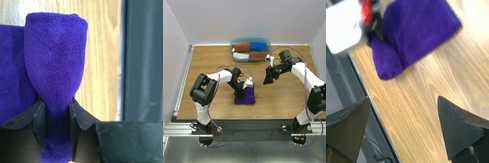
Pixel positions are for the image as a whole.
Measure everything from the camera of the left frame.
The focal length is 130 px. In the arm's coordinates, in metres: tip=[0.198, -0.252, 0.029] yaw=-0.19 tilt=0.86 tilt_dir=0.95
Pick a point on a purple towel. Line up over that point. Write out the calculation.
Purple towel: at (55, 54)
Spot straight below the gripper: (50, 93)
Offset right in the picture ~ -0.016 m, after correcting for the viewing angle (in raw pixels, the point is right of the landing spot)
Offset up in the picture ~ 0.045 m
Picture right, in the arm's axes = (cos(yaw), sin(yaw)) = (cos(-0.19), sin(-0.19)) = (0.982, -0.189)
Picture up, in the arm's axes = (-sin(yaw), cos(yaw)) = (0.189, 0.982)
Move = offset right * picture right + offset up * picture up = -0.016 * (0.982, -0.189) + 0.045 * (0.189, 0.982) = (-0.007, 0.047) m
Target = tip + move = (0.198, -0.252) + (-0.007, 0.047) = (0.191, -0.205) m
Length of the move = sqrt((-0.007)**2 + 0.047**2) = 0.048 m
Lined up to begin with (within 0.02 m)? 0.048 >= 0.02, so no
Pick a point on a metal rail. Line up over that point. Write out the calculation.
Metal rail: at (143, 61)
Spot straight below the gripper: (50, 93)
Offset right in the picture ~ 0.192 m
Offset up in the picture ~ 0.043 m
Picture right, in the arm's axes = (cos(yaw), sin(yaw)) = (cos(-0.19), sin(-0.19)) = (0.982, -0.189)
Picture up, in the arm's axes = (-sin(yaw), cos(yaw)) = (0.189, 0.982)
Move = offset right * picture right + offset up * picture up = 0.192 * (0.982, -0.189) + 0.043 * (0.189, 0.982) = (0.197, 0.006) m
Target = tip + move = (0.198, -0.252) + (0.197, 0.006) = (0.395, -0.246) m
Length of the move = sqrt(0.197**2 + 0.006**2) = 0.197 m
Lined up to begin with (within 0.02 m)? 0.197 >= 0.02, so no
